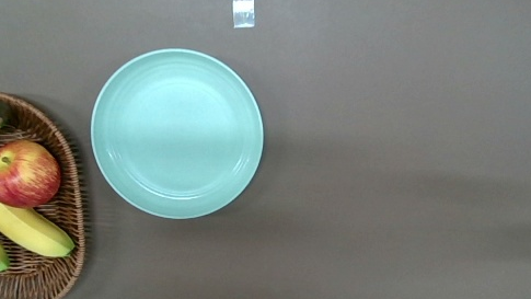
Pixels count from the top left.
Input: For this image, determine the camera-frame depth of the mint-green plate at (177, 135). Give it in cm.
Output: 50.7 cm
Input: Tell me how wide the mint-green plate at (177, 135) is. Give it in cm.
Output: 19.8 cm
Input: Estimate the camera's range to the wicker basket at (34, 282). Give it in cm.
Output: 53.6 cm
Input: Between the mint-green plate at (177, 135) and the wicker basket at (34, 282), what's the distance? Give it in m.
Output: 0.265 m
